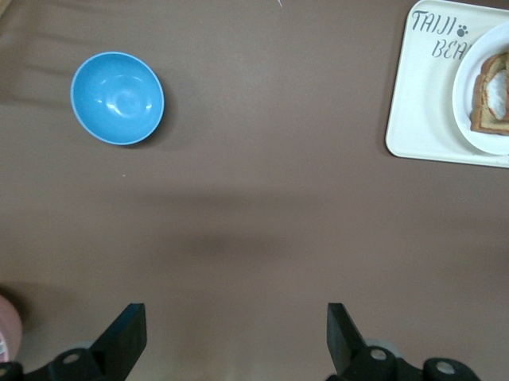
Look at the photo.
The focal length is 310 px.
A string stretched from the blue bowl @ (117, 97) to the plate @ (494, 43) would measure 64.0 centimeters.
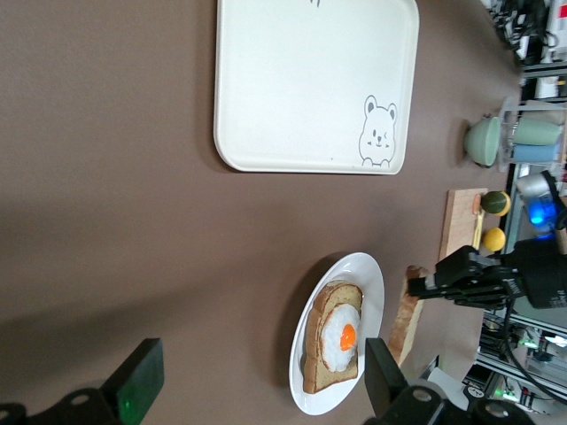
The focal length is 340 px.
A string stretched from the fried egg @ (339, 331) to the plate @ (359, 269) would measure 9.1 centimeters.
